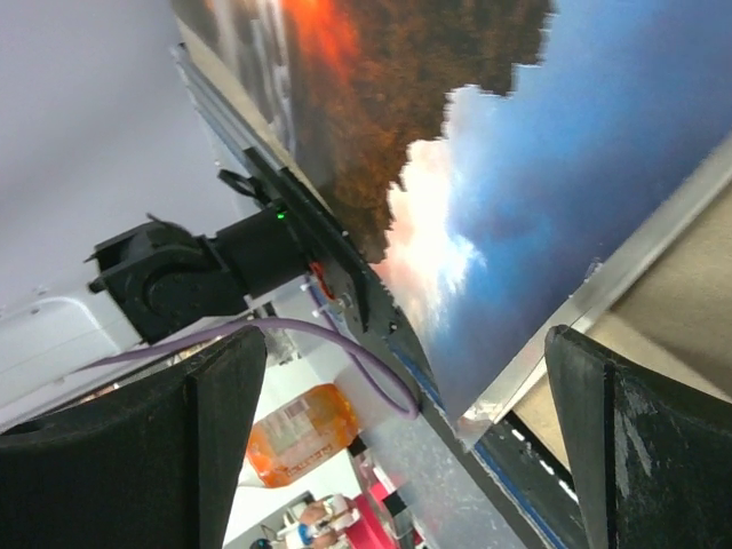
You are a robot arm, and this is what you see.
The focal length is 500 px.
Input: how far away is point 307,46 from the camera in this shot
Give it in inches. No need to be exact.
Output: 10 inches
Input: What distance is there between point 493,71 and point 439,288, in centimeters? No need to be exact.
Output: 12 centimeters
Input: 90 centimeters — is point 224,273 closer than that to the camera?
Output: Yes
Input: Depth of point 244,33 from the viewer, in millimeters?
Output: 324 millimeters
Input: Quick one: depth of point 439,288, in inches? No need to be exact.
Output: 10 inches
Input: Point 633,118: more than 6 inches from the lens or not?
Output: No
